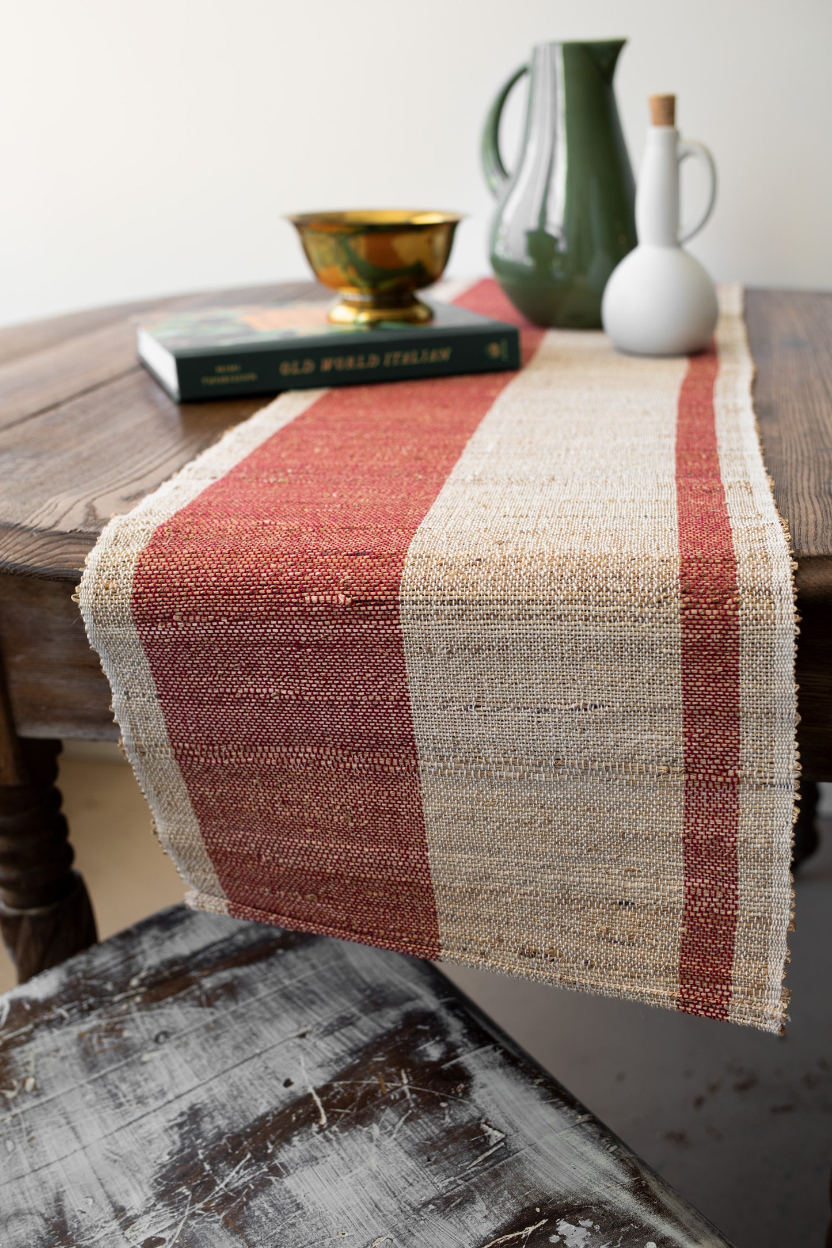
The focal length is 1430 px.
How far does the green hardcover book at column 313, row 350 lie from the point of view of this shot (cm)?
99.0 centimetres
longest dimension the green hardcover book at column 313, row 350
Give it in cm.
26.5 centimetres
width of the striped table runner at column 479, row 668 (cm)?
36.7 centimetres
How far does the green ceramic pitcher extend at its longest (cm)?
22.3 centimetres
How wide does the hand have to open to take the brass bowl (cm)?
10.3 centimetres
